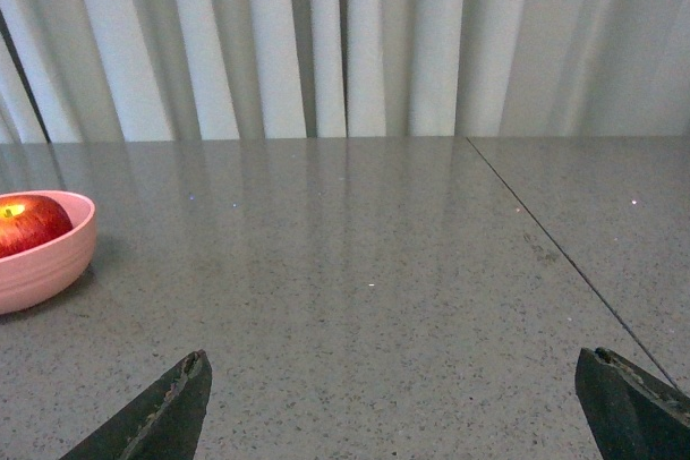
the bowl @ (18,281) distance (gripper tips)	29.4 cm.
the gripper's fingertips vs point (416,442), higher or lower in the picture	Higher.
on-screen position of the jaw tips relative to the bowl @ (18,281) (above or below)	Below.
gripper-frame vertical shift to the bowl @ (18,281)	9.0 cm down.
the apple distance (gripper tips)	34.4 cm.
